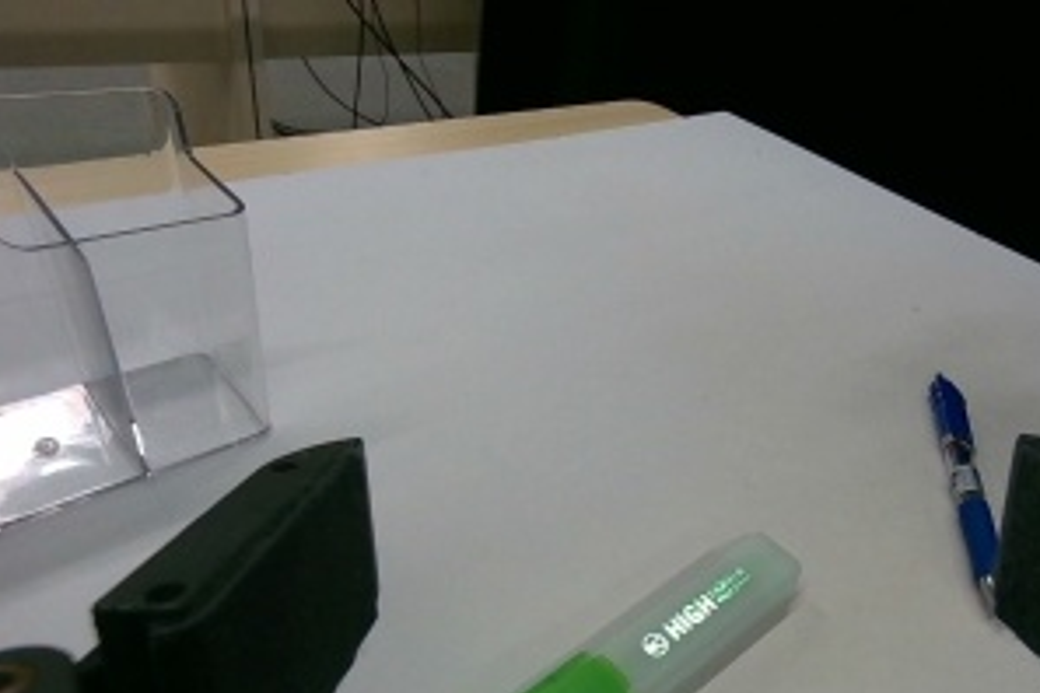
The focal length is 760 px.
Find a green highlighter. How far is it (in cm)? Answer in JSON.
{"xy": [639, 666], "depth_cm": 21.3}
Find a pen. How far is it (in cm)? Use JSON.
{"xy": [950, 407], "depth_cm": 35.3}
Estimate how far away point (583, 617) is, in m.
0.238
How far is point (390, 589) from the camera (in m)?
0.233
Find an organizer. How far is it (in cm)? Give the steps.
Position in the image: (78, 376)
Edge pixels: (54, 96), (77, 498)
Size in the image = sqrt((77 - 54)^2 + (498 - 96)^2) = 403 px
Actual size: about 12.4 cm
Distance from the camera = focal length * actual size / size in the image = 760 * 12.4 / 403 = 23.4 cm
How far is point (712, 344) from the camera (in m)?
0.375
